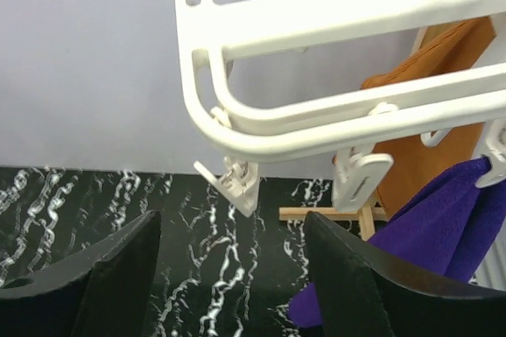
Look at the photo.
<question>From the tips of the fingers, how far is it to the orange cloth at (x=456, y=48)? [cm] Round it.</question>
<answer>22 centimeters</answer>
<question>Gripper needs to go left or right to reach the small white clip at (x=497, y=142)?</question>
<answer>Right</answer>
<question>Determine if the end effector, advanced 1 centimeter along its pointing direction, would still be short of the purple cloth at (x=445, y=231). Write 1 for yes and 0 for no.</question>
<answer>1</answer>
<question>What depth would a depth sensor at the camera report for the small white clip at (x=497, y=142)? [cm] Round it.</question>
<answer>16 centimeters</answer>
<question>The purple cloth at (x=445, y=231) sits on which side of the fingers, left or right?</question>
<answer>Right</answer>
